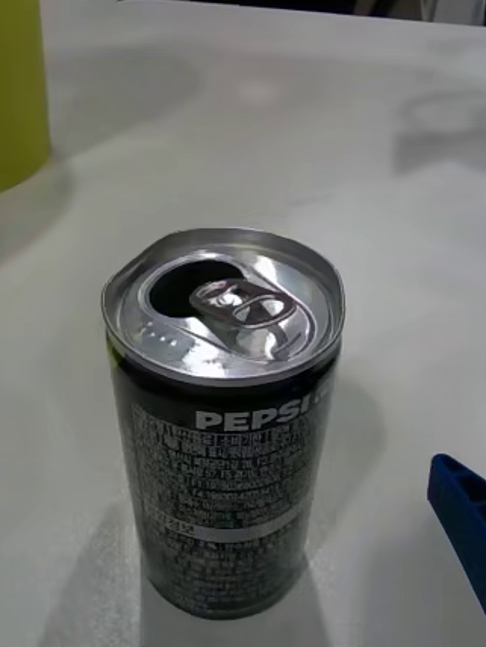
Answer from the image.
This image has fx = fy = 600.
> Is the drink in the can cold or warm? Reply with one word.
Unknown
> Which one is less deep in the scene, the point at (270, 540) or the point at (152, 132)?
Should be the point at (270, 540).
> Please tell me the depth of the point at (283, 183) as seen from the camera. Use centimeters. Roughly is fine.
Roughly 39 cm from the viewpoint.
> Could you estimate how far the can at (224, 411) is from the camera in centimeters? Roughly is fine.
It's roughly 12 cm from the lens.
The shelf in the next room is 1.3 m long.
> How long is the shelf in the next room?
1.3 m long
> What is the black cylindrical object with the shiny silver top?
It is an opened Pepsi can.
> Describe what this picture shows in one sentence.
An opened black Pepsi can stands on a white surface, with part of a yellow-green object at the upper left and part of a blue object at the lower right.
